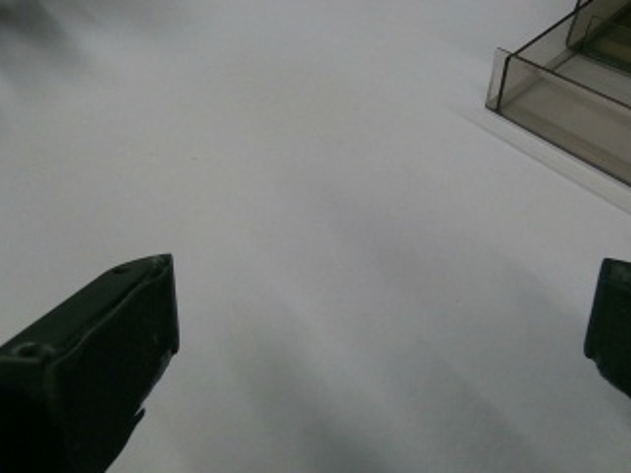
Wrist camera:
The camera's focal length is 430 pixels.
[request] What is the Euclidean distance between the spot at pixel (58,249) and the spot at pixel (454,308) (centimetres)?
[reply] 15.8 centimeters
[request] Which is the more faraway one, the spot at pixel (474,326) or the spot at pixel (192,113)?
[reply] the spot at pixel (192,113)
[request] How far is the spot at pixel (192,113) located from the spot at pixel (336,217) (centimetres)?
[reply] 10.5 centimeters
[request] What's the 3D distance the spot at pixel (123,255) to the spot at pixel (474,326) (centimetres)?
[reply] 13.5 centimeters
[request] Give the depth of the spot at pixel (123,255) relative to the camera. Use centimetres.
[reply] 17.4 centimeters
